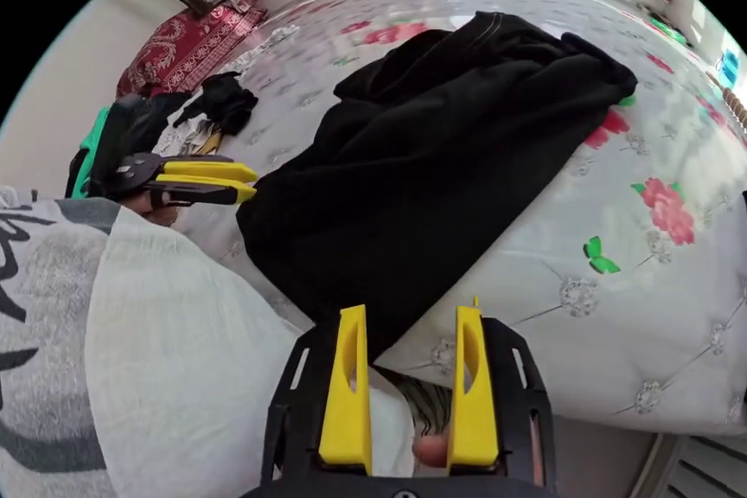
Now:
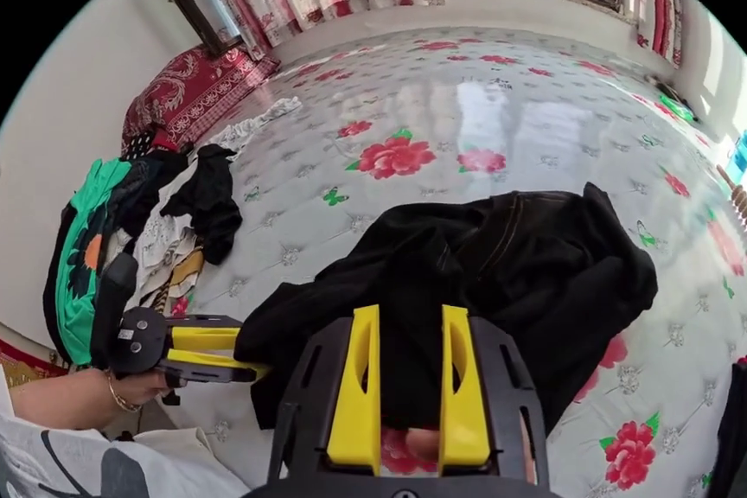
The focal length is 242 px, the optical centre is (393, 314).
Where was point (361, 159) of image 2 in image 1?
[366, 39]
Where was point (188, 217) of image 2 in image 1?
[202, 115]
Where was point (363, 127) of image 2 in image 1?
[364, 24]
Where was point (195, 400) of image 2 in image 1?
[210, 238]
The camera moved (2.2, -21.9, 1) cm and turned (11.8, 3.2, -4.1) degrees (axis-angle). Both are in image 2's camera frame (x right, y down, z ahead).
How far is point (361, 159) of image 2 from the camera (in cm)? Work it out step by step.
Same point in image 1: (366, 39)
Lens distortion: too large to triangulate
Depth: about 41.9 cm
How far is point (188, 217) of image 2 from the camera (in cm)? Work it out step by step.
Same point in image 1: (202, 115)
Lens distortion: too large to triangulate
Depth: about 42.1 cm
